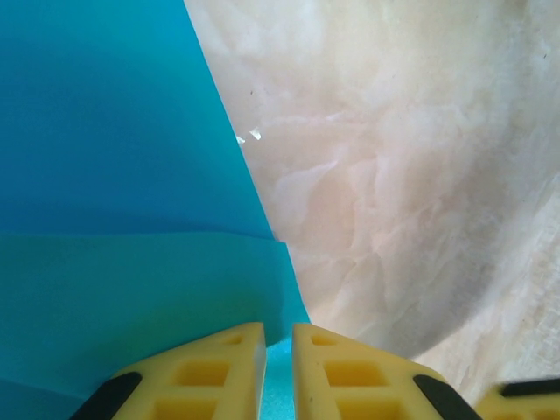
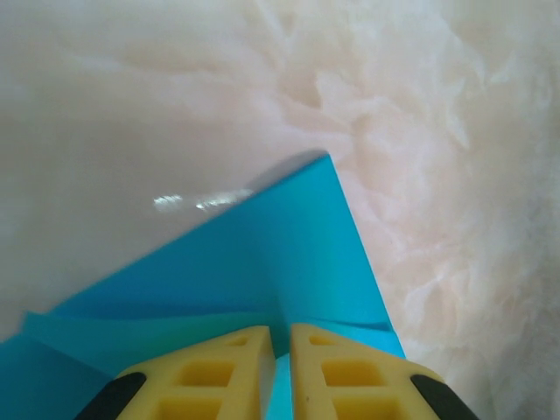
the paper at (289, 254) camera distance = 93 mm.
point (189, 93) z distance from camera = 76 mm.
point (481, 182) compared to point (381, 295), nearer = Point (381, 295).
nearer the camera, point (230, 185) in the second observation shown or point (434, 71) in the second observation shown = Point (230, 185) in the second observation shown.
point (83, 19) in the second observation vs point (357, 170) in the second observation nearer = Point (83, 19) in the second observation.
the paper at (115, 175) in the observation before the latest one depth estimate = 62 mm.
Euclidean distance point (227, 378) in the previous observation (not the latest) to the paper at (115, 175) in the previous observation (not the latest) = 42 mm.
